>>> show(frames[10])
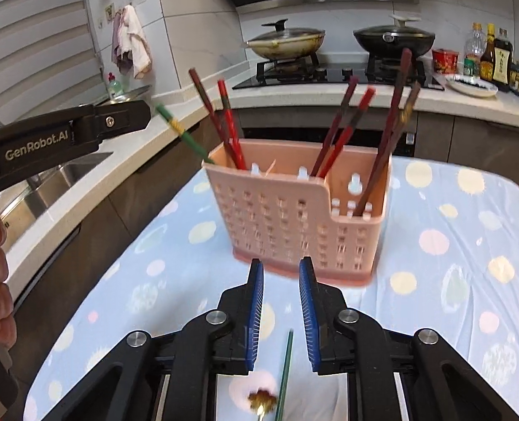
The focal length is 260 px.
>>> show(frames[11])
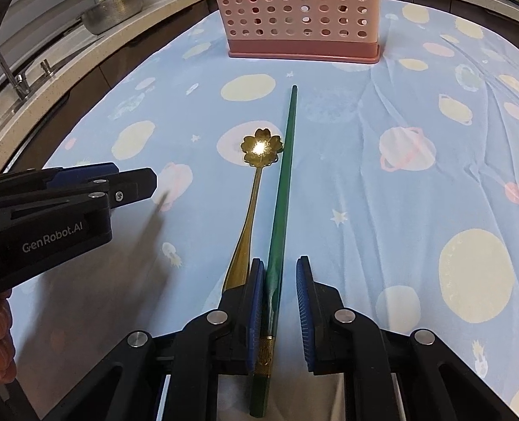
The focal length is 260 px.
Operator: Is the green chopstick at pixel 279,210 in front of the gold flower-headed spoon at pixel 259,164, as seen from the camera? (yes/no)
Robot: yes
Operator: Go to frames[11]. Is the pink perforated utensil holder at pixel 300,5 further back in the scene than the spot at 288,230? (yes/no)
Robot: yes
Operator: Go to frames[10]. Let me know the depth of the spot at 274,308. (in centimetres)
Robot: 28.4 cm
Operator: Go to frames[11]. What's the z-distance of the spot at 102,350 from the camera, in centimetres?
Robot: 11.9 cm
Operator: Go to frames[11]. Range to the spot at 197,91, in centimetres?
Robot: 24.9 cm
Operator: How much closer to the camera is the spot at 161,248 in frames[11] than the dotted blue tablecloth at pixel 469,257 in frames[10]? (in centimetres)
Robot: 11.3 cm
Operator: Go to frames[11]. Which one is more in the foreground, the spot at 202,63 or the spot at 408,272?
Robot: the spot at 408,272
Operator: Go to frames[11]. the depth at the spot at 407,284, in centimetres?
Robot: 10.9 cm
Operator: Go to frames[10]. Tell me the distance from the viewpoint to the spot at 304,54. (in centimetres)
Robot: 89.4 cm
